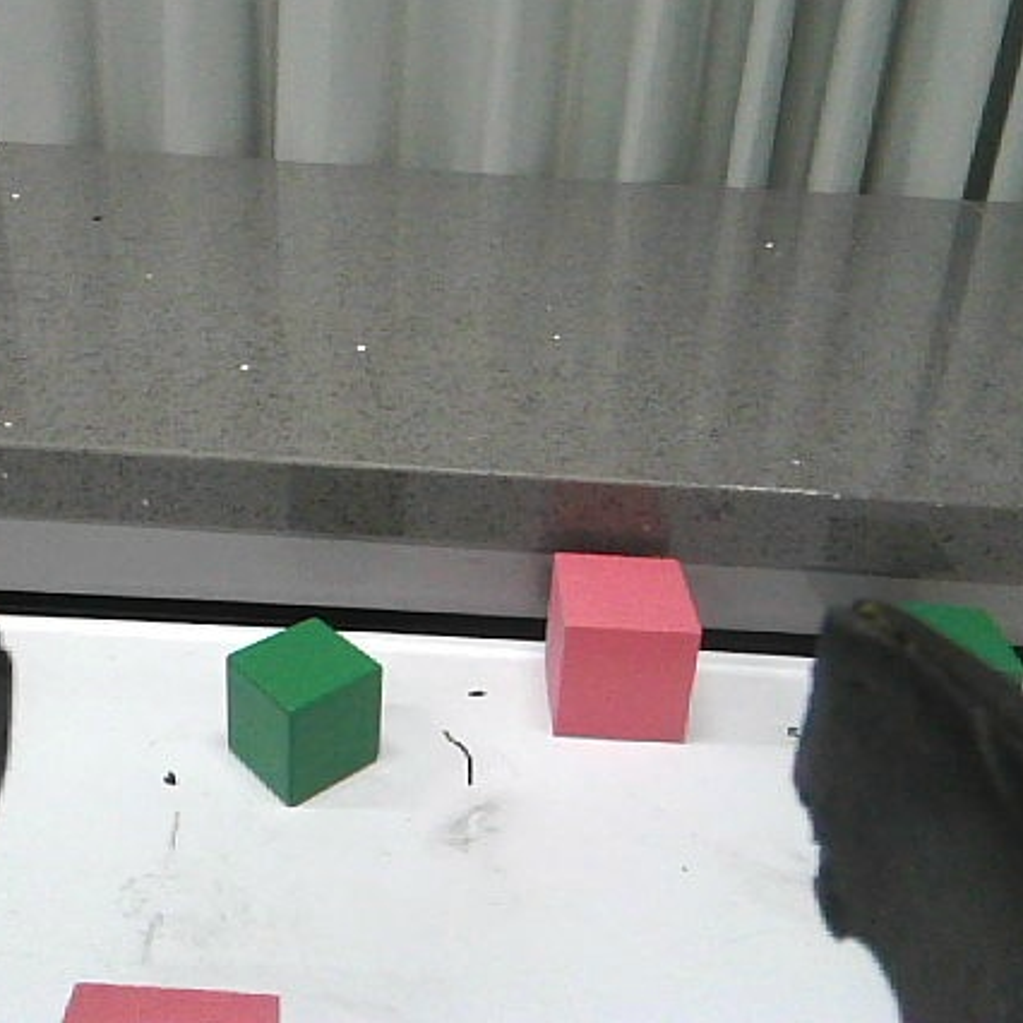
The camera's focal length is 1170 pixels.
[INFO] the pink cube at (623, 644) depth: 51.2 centimetres
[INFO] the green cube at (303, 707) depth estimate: 46.9 centimetres
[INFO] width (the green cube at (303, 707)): 7.6 centimetres
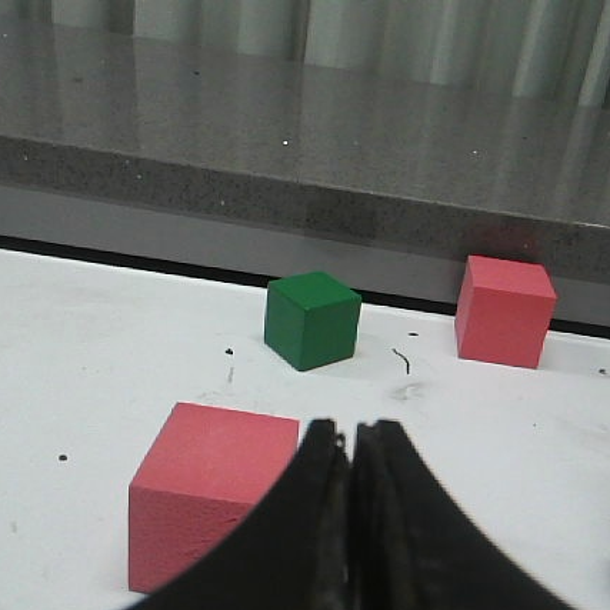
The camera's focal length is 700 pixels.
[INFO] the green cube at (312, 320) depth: 46.2 centimetres
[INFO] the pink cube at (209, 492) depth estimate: 27.4 centimetres
